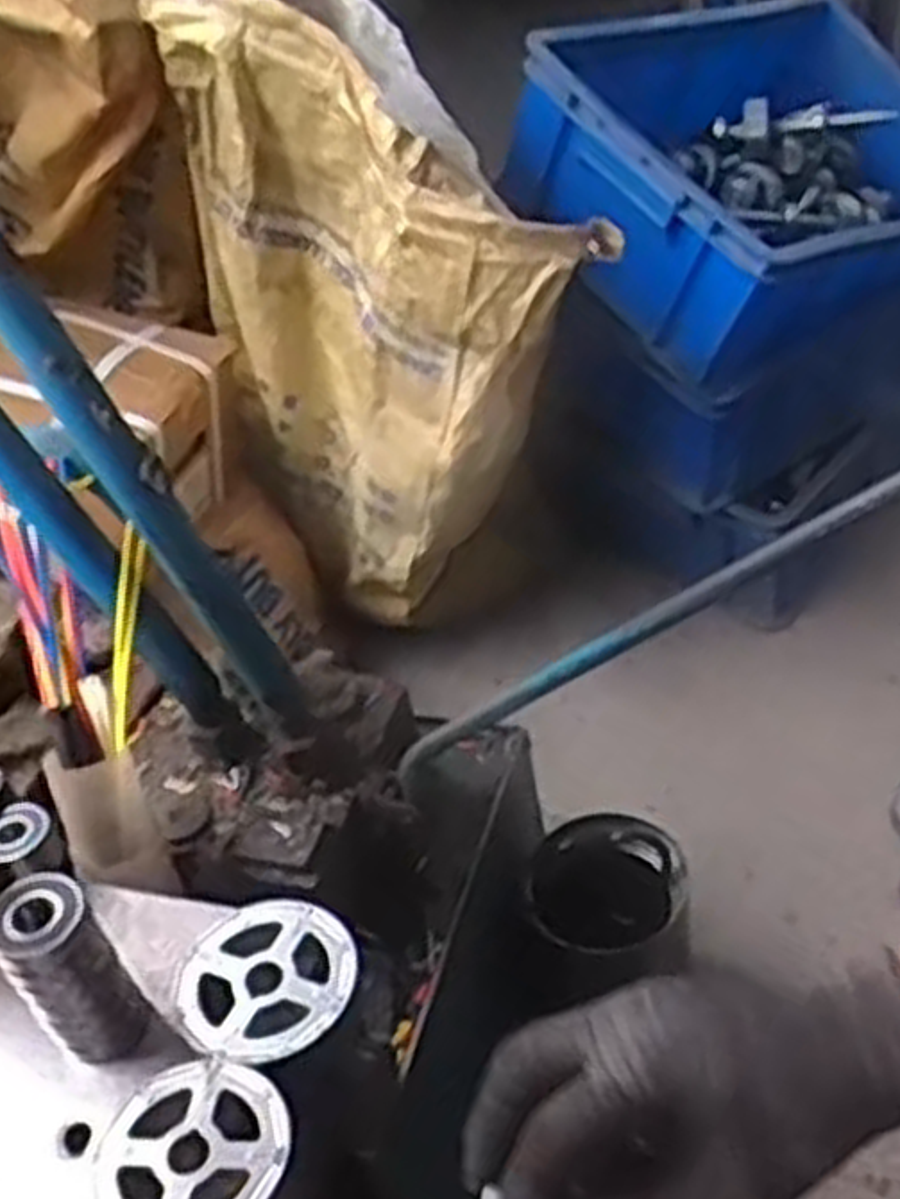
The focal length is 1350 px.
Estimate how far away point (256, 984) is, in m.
0.574
